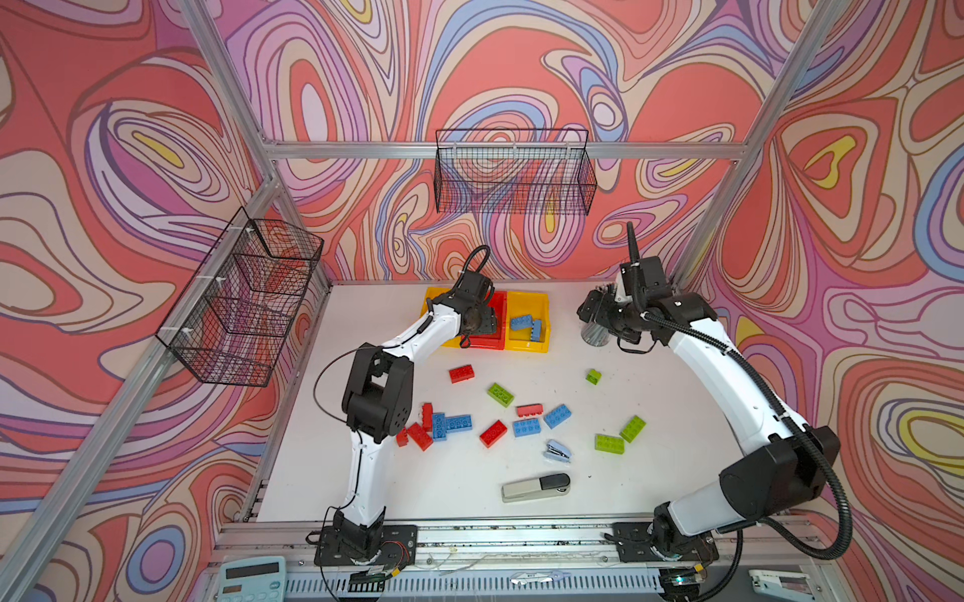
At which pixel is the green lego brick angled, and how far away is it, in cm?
(635, 426), 90.1 cm
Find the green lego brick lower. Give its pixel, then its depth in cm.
(613, 445), 86.7 cm
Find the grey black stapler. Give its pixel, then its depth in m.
(557, 483), 0.780 m
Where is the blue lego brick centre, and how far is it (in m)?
(527, 426), 0.902 m
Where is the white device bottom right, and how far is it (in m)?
(784, 585), 0.691 m
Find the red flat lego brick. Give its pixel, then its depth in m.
(526, 410), 0.925 m
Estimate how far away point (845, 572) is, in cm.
69.9
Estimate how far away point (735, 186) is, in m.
1.00
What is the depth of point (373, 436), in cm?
56.9
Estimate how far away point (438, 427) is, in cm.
90.6
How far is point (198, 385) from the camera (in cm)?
71.9
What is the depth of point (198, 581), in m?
0.70
